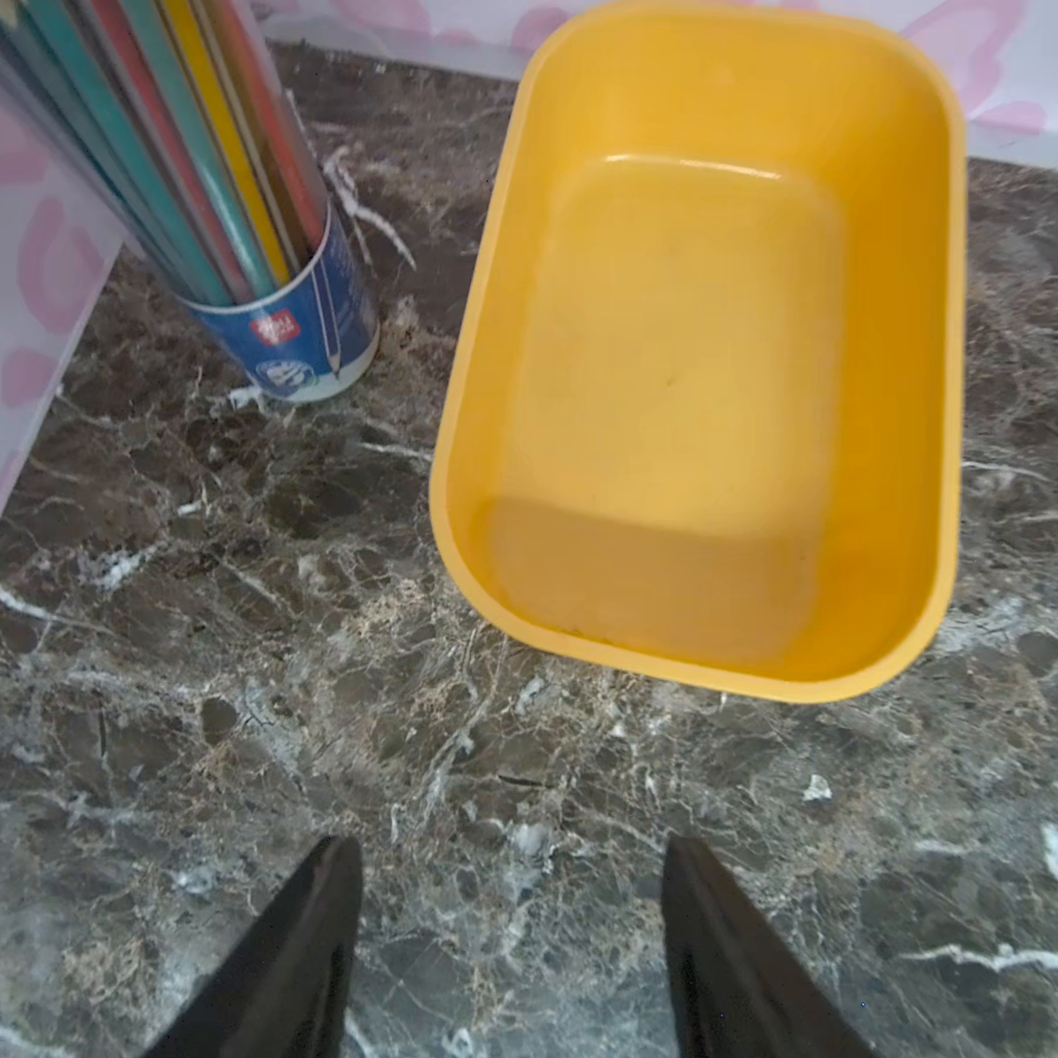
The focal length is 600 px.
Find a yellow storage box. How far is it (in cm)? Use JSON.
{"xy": [691, 369], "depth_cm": 27.0}
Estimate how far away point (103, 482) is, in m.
0.274
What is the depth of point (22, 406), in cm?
31.9
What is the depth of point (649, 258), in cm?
28.4
